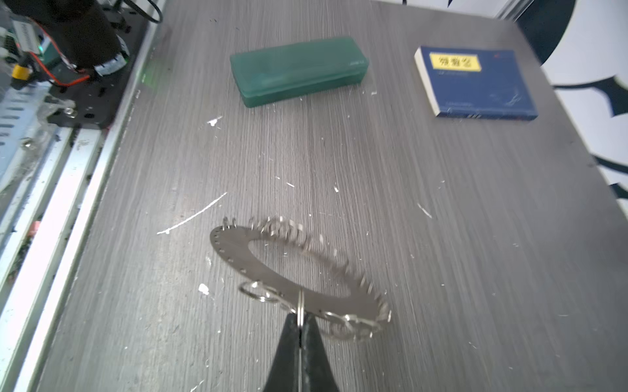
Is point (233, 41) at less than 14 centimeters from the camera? no
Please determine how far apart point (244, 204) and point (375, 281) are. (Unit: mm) 166 millimeters
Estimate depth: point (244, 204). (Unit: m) 0.251 meters
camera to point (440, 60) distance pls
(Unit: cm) 37.6 centimeters
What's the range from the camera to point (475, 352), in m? 0.226 meters
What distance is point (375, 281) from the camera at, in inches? 9.4 inches
